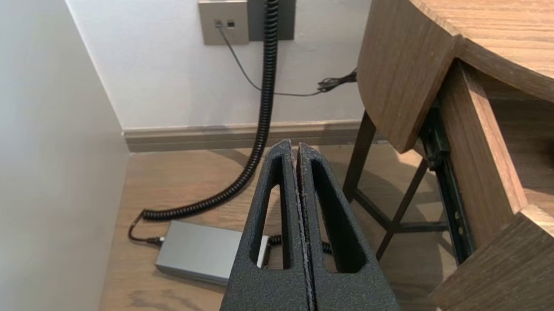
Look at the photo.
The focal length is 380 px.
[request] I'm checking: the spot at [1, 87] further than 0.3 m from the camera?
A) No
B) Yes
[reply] B) Yes
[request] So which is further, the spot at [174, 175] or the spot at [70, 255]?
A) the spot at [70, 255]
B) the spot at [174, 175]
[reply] B) the spot at [174, 175]
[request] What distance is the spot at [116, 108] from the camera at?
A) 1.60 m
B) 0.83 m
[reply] B) 0.83 m
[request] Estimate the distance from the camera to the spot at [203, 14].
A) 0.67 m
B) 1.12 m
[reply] A) 0.67 m
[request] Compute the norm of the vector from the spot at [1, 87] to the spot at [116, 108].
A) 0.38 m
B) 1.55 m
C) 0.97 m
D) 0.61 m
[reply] A) 0.38 m
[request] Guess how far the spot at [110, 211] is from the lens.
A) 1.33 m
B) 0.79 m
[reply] B) 0.79 m
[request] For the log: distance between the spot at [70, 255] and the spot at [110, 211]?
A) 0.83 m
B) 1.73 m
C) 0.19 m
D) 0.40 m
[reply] C) 0.19 m
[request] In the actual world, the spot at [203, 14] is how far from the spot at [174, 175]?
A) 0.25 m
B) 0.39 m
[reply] B) 0.39 m
